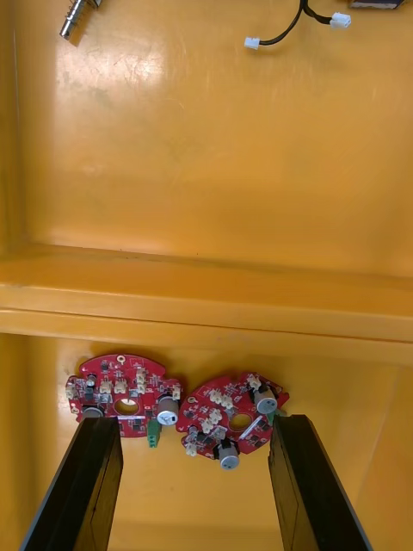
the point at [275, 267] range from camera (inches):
9.6
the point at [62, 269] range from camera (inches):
8.1
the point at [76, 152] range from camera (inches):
8.7
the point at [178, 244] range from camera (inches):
9.5
